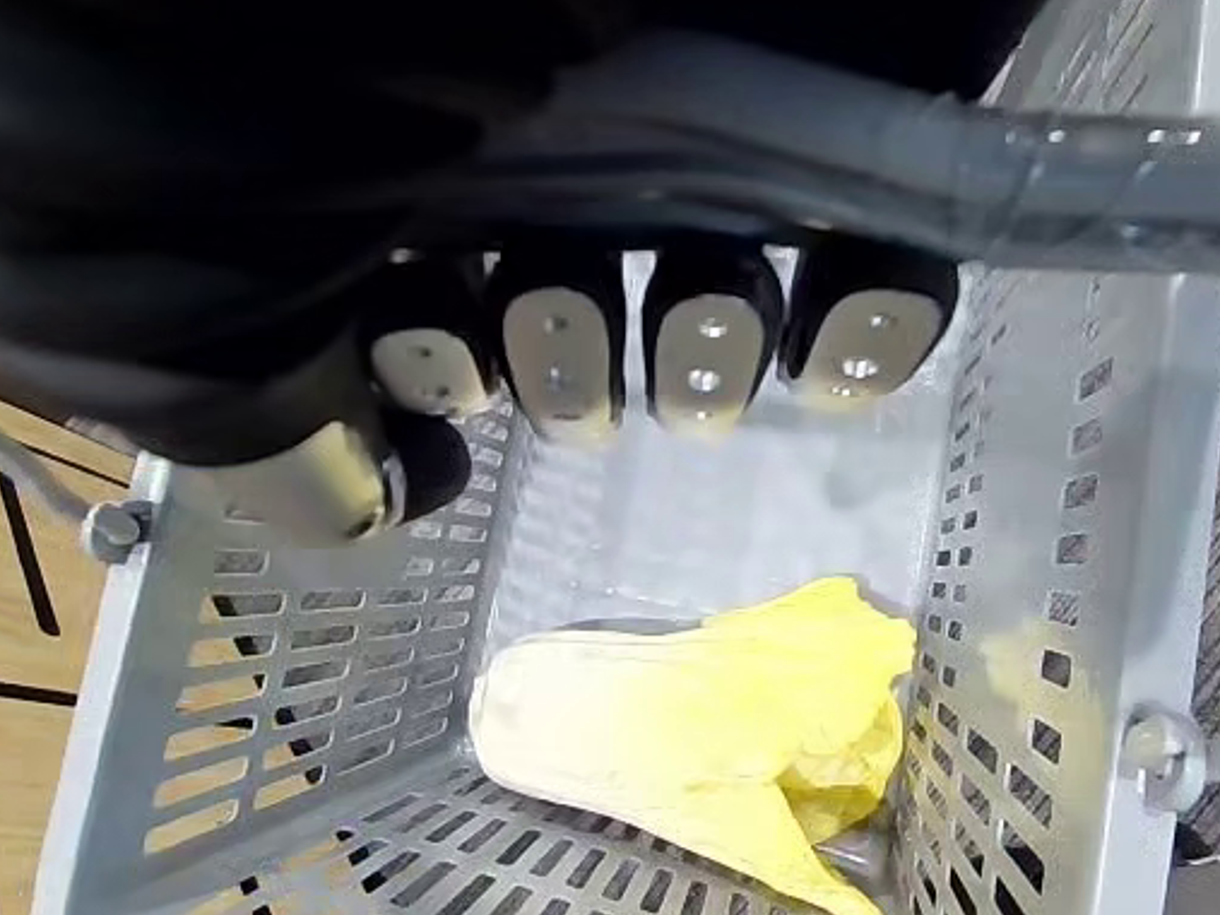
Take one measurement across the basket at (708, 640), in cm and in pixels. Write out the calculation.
Actual size ≈ 25.1 cm
Endpoints: (97, 640), (1197, 640)
Size in pixels = 1197 - 97 = 1100 px
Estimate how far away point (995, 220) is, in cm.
6.0
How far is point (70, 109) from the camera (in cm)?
4.5
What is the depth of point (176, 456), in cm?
7.5
